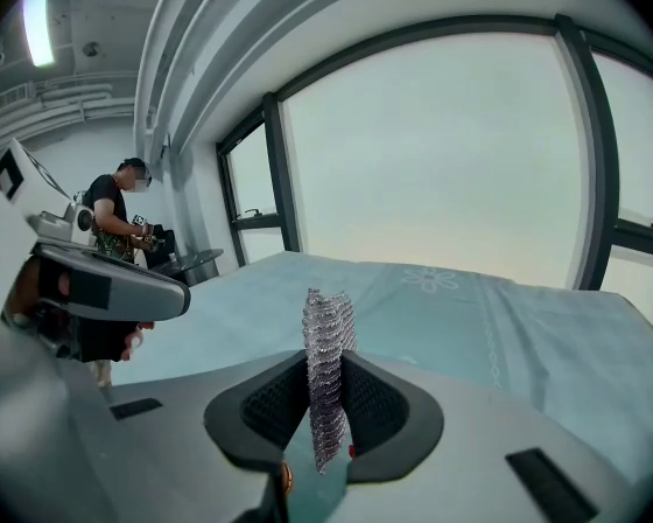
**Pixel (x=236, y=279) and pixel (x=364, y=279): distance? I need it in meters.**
around 0.449 m

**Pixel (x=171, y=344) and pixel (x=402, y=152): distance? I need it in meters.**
around 1.031 m

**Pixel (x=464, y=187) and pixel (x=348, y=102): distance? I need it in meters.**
around 0.716 m

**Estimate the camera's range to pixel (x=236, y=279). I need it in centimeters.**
around 59.7 cm

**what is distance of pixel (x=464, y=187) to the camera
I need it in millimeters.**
around 586 mm

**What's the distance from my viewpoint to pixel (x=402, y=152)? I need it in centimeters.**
around 69.1 cm

